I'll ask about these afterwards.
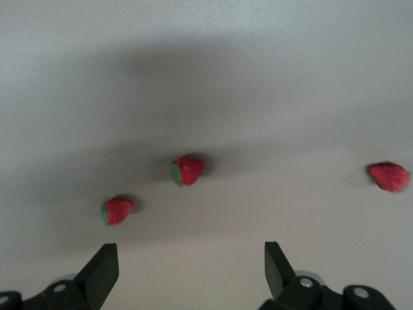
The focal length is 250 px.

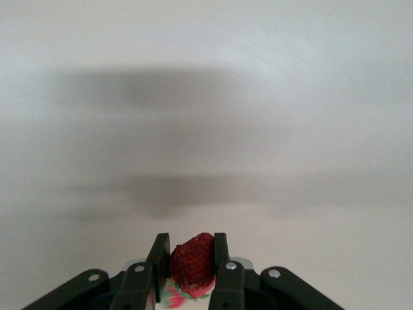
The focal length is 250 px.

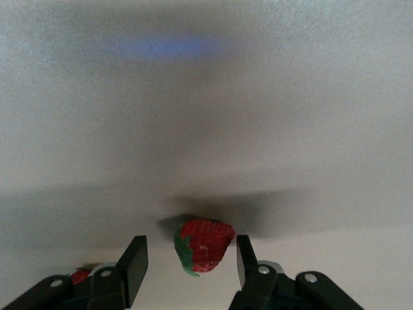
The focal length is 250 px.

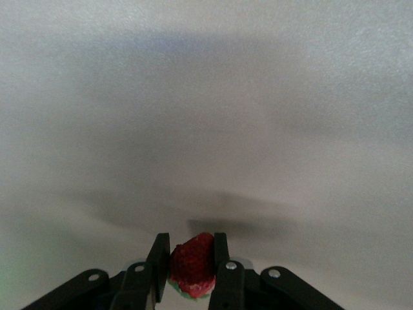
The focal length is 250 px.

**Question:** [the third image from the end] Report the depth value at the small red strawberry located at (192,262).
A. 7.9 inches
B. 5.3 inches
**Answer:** B.

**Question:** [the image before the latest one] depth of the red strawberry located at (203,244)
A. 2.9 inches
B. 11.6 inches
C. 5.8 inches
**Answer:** C.

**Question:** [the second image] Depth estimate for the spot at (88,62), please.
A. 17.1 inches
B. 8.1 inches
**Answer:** B.

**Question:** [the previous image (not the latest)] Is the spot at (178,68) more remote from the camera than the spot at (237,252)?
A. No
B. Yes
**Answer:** A.

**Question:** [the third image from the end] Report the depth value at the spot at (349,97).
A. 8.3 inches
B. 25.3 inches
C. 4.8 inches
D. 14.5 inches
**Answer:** A.

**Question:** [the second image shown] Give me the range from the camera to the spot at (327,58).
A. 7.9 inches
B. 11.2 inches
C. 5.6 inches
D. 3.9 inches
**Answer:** A.

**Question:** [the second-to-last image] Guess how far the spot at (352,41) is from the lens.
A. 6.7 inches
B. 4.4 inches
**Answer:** B.

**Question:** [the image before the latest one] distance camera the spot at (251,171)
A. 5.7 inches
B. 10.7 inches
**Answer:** A.

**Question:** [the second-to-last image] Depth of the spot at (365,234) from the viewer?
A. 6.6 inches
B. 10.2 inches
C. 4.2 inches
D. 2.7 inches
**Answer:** A.

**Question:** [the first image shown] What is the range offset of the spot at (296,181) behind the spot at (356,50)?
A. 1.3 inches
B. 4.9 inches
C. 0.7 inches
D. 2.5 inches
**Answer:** D.

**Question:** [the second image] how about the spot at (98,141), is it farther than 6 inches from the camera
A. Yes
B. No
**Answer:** A.

